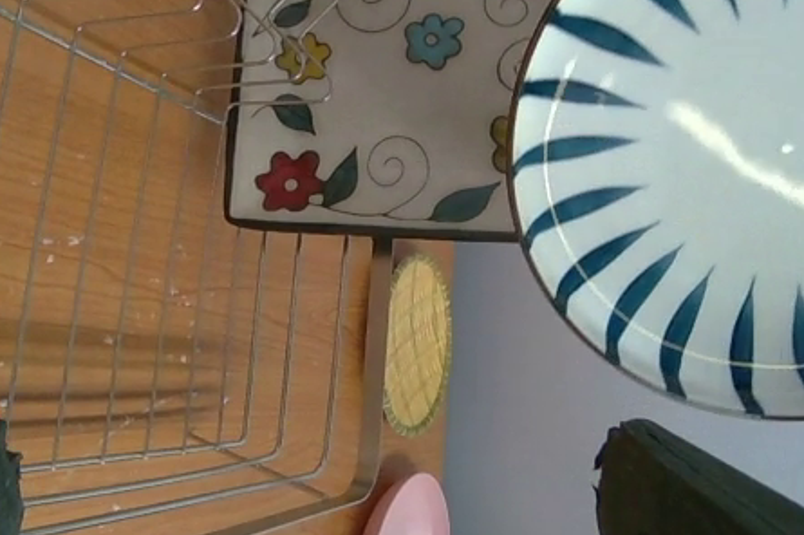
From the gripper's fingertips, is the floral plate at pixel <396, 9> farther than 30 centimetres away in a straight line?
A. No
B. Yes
B.
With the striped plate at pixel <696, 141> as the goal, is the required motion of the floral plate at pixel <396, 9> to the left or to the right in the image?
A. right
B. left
A.
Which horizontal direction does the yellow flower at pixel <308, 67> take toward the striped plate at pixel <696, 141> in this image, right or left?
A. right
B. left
A.
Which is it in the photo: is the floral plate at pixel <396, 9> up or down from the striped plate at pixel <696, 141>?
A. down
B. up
B.
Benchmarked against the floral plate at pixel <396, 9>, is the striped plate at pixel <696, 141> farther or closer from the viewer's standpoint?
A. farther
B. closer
B.
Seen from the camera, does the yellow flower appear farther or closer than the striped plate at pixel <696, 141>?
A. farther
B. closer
A.
